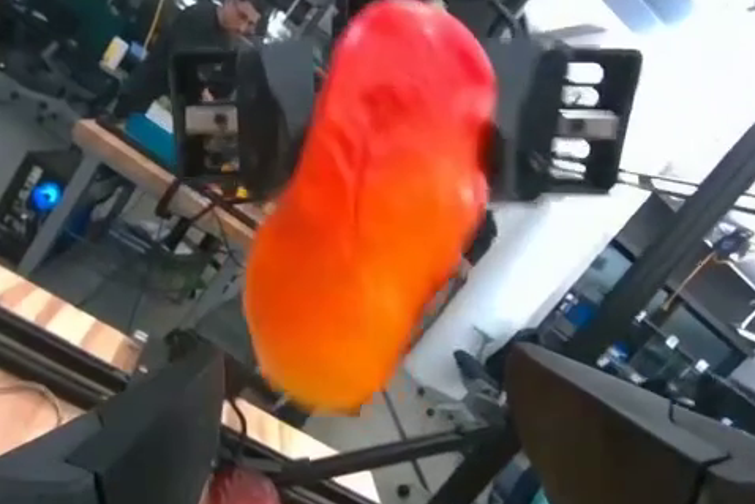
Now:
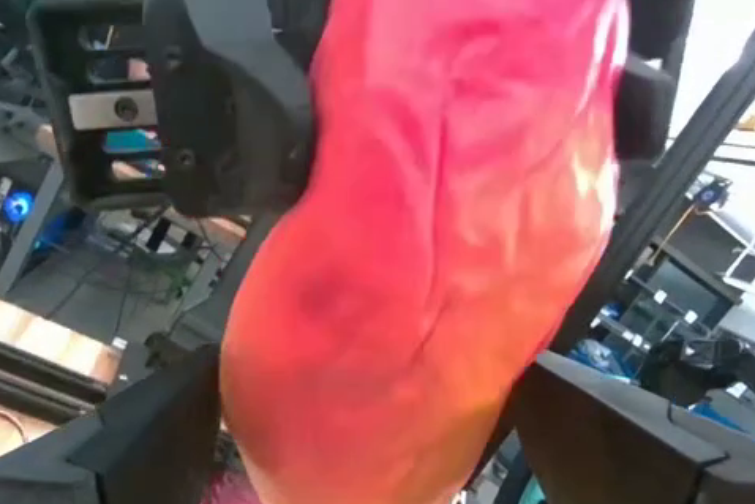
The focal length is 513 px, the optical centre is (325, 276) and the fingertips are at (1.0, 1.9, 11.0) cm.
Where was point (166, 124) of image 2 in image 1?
[244, 133]
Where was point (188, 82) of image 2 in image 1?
[259, 108]
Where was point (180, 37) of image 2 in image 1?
[257, 78]
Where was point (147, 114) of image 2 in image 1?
[233, 125]
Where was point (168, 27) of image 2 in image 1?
[250, 71]
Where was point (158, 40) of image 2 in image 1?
[244, 79]
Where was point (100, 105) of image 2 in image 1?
[205, 115]
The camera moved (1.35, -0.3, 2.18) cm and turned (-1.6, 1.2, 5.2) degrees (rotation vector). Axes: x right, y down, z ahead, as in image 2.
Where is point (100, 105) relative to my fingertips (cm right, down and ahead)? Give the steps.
In image 1: (205, 115)
Lens distortion: small
With the camera's turn undone = (205, 115) rotated by (1.6, -1.2, -5.2) degrees = (177, 110)
Shift in x = 177 - 100 = 77 px
Pixels from centre = 177 - 325 = -148 px
Depth = (focal length · move right - pixels from centre · move ahead) / shift = (513 · 1.35 - (-148) · 2.18) / 77 = (692.55 - (-322.64)) / 77 = 1015.19 / 77 = 13.2 cm
Right of the camera = (x - centre x) · depth / focal length = (100 - 325) · 13.2 / 513 = -5.8 cm
Down from the camera = (y - centre y) · depth / focal length = (105 - 276) · 13.2 / 513 = -4.4 cm
Offset = (right, down, depth) - fingertips = (-5.8, -4.4, 13.2) - (1.0, 1.9, 11.0) = (-6.8, -6.3, 2.2) cm
If I closed now, would that point be between the fingertips? no
